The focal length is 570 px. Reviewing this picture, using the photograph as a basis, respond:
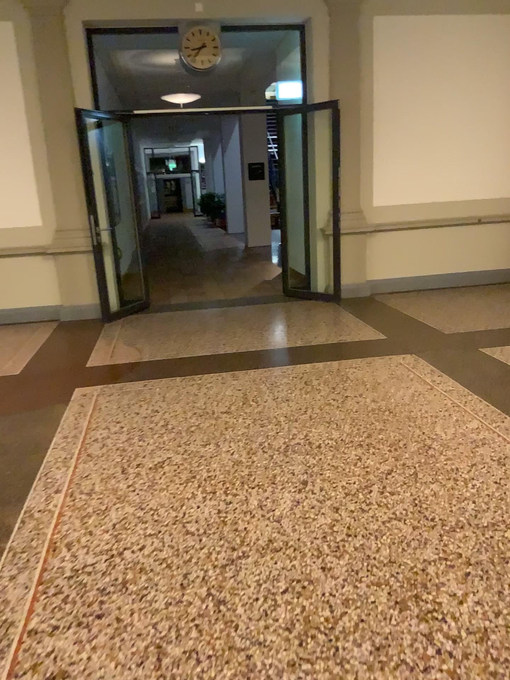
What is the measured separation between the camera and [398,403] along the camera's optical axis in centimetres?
365

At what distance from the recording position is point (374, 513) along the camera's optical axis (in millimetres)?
2492

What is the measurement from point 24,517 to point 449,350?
3.39m

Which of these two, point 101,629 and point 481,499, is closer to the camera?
point 101,629

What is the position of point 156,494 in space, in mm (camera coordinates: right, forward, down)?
(-471, 2740, 783)

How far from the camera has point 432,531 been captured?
7.70 ft

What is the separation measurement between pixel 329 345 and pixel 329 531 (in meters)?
2.68

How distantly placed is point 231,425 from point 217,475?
627mm

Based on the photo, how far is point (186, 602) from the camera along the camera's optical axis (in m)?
2.02

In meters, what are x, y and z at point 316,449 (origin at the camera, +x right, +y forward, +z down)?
(0.34, 3.12, 0.64)

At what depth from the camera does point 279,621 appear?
1.91m

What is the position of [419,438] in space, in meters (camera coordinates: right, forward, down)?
(0.93, 3.16, 0.59)

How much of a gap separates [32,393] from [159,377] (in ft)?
3.08

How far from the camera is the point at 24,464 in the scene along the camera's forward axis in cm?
310

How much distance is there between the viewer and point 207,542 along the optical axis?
236cm

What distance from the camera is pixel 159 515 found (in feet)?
8.41

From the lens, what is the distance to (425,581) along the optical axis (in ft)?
6.76

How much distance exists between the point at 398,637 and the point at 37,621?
1.23 m

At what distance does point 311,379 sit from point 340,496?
63.4 inches
